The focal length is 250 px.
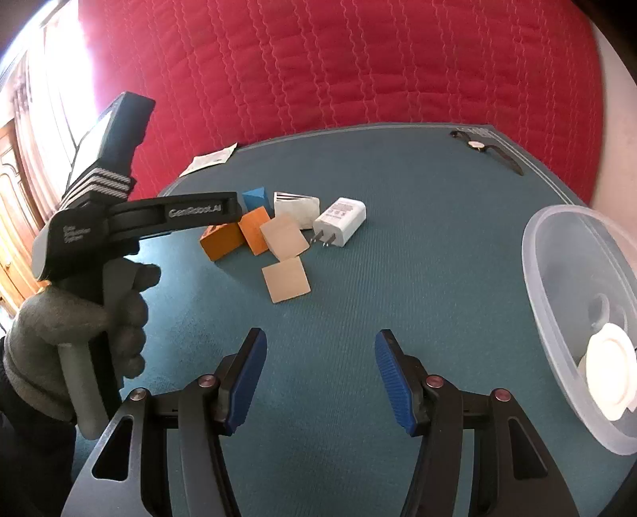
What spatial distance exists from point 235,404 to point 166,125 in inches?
30.05

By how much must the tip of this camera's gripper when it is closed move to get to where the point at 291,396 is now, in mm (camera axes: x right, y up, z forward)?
(-18, -38, 0)

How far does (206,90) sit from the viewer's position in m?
0.451

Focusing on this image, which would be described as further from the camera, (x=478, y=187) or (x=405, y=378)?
(x=478, y=187)

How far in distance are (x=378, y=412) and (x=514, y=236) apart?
19.4cm

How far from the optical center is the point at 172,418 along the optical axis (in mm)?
60

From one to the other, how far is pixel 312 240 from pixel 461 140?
1.196ft

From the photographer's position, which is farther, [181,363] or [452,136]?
[452,136]

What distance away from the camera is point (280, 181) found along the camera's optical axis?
0.341 m

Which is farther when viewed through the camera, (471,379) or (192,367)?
(192,367)

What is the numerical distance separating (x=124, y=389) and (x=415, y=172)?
399 millimetres

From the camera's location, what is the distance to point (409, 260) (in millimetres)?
185

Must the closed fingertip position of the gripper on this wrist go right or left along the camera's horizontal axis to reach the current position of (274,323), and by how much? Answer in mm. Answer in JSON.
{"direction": "left", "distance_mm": 33}

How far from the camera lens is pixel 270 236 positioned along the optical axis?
8.41 inches

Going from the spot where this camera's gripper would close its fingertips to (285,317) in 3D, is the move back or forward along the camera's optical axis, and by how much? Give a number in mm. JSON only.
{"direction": "forward", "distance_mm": 43}

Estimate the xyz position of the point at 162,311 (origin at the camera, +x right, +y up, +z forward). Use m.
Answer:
(-0.154, -0.040, 0.203)

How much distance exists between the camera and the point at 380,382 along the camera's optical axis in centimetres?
12.5

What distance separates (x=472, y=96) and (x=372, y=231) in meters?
0.496

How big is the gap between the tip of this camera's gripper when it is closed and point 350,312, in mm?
40

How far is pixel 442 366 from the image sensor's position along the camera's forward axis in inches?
4.80

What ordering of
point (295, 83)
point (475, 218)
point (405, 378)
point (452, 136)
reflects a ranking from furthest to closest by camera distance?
point (295, 83)
point (452, 136)
point (475, 218)
point (405, 378)

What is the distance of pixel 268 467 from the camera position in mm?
100

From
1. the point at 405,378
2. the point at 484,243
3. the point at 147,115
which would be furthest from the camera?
the point at 484,243

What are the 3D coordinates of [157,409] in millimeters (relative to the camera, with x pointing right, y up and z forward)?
(-56, -48, 61)

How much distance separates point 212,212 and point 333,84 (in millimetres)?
483

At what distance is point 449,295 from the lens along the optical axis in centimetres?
15.3

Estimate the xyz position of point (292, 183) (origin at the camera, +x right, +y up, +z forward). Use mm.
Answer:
(-38, 120, 326)
